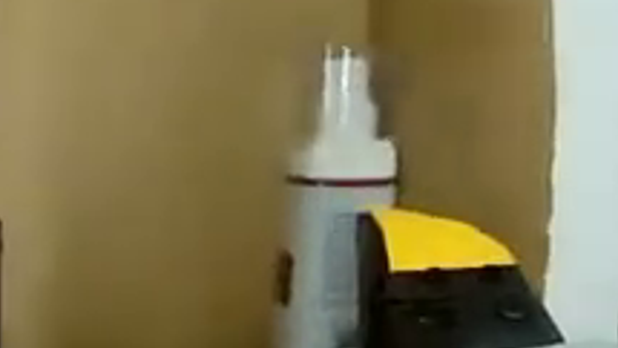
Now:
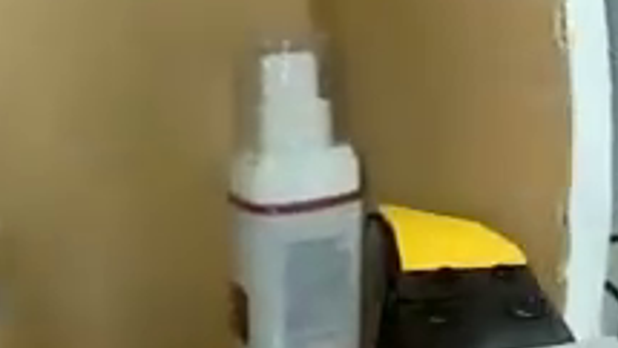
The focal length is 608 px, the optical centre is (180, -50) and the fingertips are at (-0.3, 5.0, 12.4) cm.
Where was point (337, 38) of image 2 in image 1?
[387, 53]
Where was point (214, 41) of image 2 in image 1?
[283, 46]
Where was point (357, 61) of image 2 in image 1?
[403, 73]
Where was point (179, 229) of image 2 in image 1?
[237, 204]
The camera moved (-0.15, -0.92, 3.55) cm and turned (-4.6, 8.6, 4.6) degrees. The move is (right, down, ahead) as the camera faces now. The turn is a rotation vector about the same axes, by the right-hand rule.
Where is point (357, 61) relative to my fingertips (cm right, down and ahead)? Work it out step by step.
In image 1: (403, 73)
Lens distortion: large, but it mostly cancels out here
Without the rotation = (403, 73) rotated by (4.6, -8.6, -4.6) degrees = (309, 5)
Disparity in y = 5 - 61 = -56 px
Pixels from centre = 5 - (-50) = 55 px
Depth = (focal length × move down - pixels from centre × move ahead) / disparity = (608 × (-0.92) - 55 × 3.55) / (-56) = (-559.36 - 195.25) / (-56) = -754.61 / (-56) = 13.5 cm
Right of the camera ≈ 4.1 cm
Down from the camera ≈ 2.6 cm
Offset = (right, down, depth) - fingertips = (4.1, 2.6, 13.5) - (-0.3, 5.0, 12.4) = (4.4, -2.4, 1.1) cm
Would closing now pinch that exact spot? no
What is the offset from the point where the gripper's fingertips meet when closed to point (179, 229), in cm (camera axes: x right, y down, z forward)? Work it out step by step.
In image 1: (237, 204)
Lens distortion: large, but it mostly cancels out here
Without the rotation = (237, 204) rotated by (4.6, -8.6, -4.6) degrees = (163, 146)
Disparity in y = 146 - 229 = -83 px
Pixels from centre = 146 - (-50) = 196 px
Depth = (focal length × move down - pixels from centre × move ahead) / disparity = (608 × (-0.92) - 196 × 3.55) / (-83) = (-559.36 - 695.8) / (-83) = -1255.16 / (-83) = 15.1 cm
Right of the camera ≈ 0.0 cm
Down from the camera ≈ 7.5 cm
Offset = (right, down, depth) - fingertips = (0.0, 7.5, 15.1) - (-0.3, 5.0, 12.4) = (0.3, 2.5, 2.7) cm
Would closing now pinch that exact spot? no
